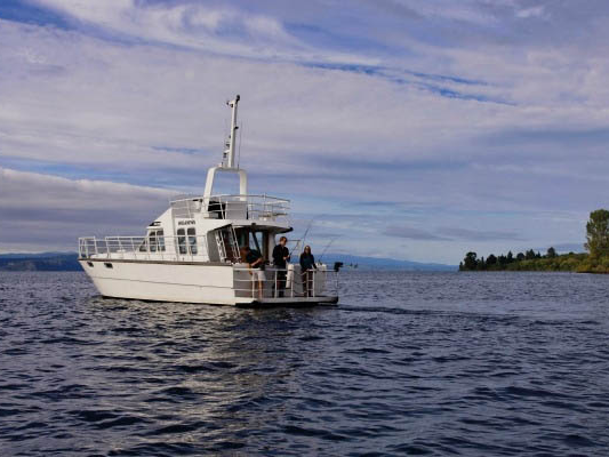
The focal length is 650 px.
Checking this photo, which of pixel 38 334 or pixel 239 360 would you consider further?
pixel 38 334

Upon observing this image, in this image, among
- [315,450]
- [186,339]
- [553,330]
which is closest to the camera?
[315,450]

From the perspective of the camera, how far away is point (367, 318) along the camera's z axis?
26.1 m

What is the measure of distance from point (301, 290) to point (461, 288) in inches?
1617

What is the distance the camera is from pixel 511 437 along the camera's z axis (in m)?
9.23

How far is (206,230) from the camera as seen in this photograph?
28483 millimetres

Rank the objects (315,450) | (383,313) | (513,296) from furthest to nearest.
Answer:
(513,296) → (383,313) → (315,450)

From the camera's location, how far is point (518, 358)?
1618cm

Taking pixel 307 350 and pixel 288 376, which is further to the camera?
pixel 307 350

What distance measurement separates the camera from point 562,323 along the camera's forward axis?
25238mm

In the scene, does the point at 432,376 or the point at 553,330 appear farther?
the point at 553,330

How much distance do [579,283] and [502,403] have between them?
74.3 m

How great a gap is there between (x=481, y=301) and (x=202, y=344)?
2780cm

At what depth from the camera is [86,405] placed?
11.1 m

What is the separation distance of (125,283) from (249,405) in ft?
73.0

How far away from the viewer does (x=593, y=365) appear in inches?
597

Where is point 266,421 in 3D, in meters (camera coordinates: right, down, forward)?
(-0.58, 2.98, 10.09)

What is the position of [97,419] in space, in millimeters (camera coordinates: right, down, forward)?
(-3204, 2968, 10160)

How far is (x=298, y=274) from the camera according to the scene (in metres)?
28.6

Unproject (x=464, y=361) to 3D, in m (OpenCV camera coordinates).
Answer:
(3.84, 3.20, 15.55)

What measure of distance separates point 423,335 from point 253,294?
846cm

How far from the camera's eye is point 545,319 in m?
27.5

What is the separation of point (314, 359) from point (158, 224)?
17.6 meters
